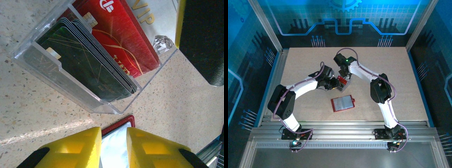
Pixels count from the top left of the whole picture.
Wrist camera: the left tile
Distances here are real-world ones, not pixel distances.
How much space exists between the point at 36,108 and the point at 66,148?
0.084 m

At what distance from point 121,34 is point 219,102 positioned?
0.517m

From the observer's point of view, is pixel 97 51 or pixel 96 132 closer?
pixel 96 132

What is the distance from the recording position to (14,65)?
117mm

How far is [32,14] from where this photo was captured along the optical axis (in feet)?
0.384

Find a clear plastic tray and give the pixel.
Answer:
(105, 105)

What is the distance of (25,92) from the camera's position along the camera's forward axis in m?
0.126

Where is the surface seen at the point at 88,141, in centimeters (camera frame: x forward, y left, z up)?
(7.0, 1.2, -3.0)

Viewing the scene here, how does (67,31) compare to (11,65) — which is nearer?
(67,31)

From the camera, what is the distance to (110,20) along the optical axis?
0.105 meters

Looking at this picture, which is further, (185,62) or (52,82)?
(185,62)

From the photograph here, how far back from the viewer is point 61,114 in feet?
0.494

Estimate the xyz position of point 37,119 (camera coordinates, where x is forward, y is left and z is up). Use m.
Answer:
(0.137, 0.075, -0.036)

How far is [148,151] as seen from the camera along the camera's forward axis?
2.81 inches

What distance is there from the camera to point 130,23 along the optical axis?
0.348 ft

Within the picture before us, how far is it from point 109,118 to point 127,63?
0.303 ft

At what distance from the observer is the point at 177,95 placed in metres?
0.291

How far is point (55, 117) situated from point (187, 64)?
0.896ft
